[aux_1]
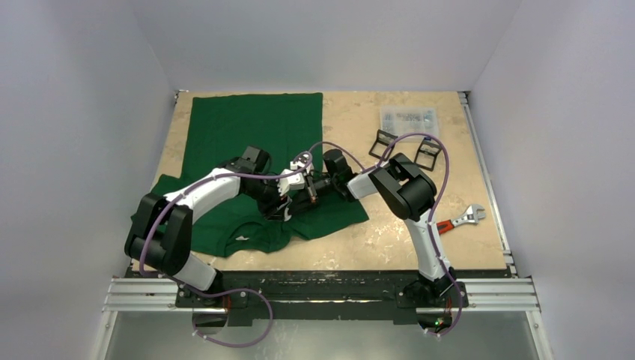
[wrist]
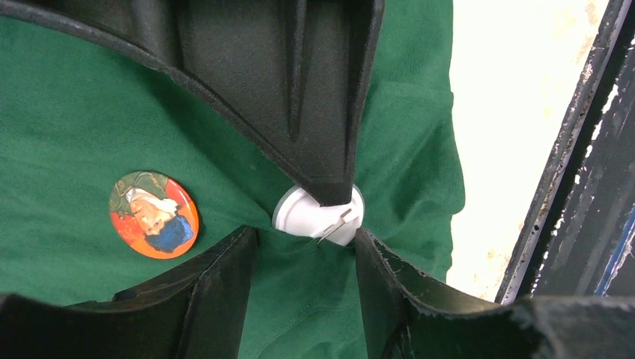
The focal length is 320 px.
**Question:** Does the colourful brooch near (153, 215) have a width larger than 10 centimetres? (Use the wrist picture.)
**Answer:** no

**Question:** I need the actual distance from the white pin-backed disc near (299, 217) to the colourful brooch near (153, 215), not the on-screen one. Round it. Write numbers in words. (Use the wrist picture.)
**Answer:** seven centimetres

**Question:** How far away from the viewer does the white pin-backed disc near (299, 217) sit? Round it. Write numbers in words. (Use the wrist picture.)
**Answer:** fourteen centimetres

